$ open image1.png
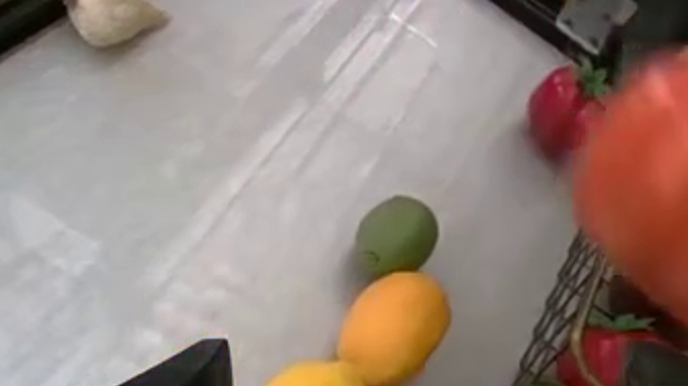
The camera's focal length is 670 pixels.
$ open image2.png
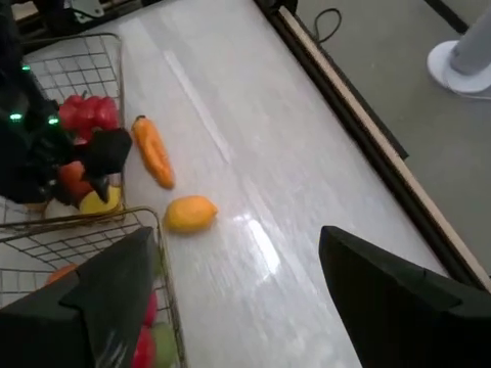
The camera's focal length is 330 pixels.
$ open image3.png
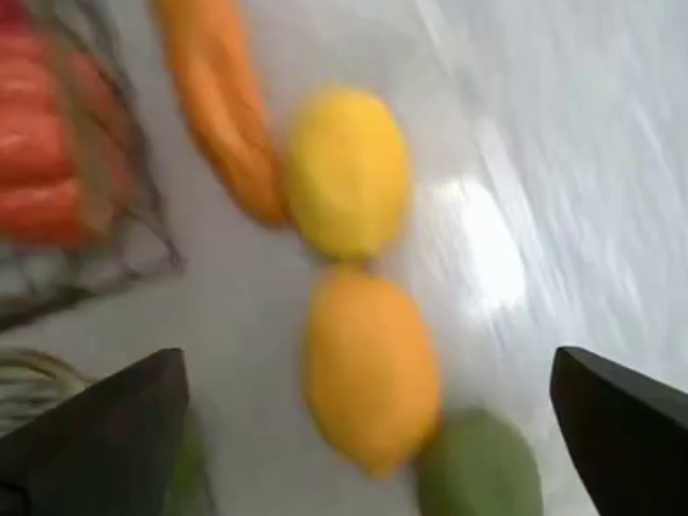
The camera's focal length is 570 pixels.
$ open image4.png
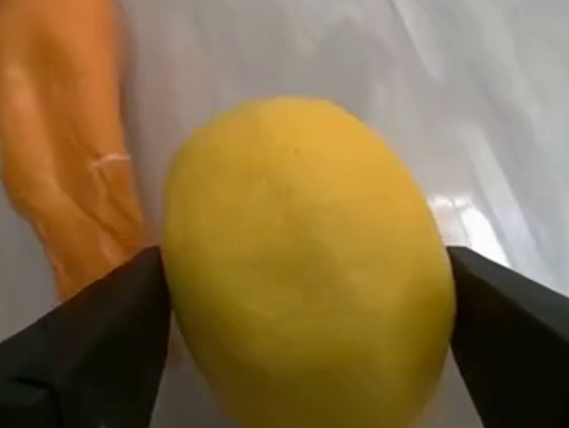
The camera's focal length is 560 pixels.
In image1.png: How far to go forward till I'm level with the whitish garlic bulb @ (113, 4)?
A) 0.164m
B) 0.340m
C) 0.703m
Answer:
B
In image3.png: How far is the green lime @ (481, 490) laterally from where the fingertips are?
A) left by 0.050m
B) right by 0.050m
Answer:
B
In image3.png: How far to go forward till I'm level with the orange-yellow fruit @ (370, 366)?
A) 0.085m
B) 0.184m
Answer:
A
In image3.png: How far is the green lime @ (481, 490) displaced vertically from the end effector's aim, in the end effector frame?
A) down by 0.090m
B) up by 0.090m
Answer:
A
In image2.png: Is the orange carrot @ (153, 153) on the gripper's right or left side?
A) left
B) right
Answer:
A
